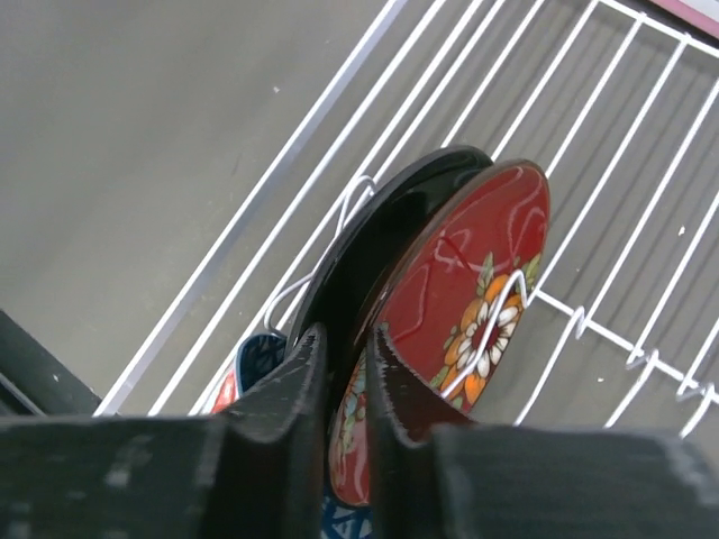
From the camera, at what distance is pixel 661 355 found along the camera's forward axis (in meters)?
0.25

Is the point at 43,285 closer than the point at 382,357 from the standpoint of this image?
No

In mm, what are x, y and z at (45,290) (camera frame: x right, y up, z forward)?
(-204, -11, 284)

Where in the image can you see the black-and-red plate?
(472, 281)

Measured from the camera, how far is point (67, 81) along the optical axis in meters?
0.31

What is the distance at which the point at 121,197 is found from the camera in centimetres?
29.2

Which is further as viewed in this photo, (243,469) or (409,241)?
(409,241)

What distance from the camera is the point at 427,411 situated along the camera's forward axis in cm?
7.8

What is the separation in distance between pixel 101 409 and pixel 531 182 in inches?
10.67

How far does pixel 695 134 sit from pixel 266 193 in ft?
0.90

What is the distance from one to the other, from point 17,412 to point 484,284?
0.958 feet

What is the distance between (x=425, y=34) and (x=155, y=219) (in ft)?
0.72

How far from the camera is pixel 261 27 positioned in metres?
0.31

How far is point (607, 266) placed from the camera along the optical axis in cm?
26.4

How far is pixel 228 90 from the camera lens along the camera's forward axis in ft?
0.98

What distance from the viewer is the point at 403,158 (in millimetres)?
284

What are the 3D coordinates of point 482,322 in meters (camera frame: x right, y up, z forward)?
(0.063, -0.025, 0.225)

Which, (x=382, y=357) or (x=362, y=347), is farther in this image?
(x=362, y=347)
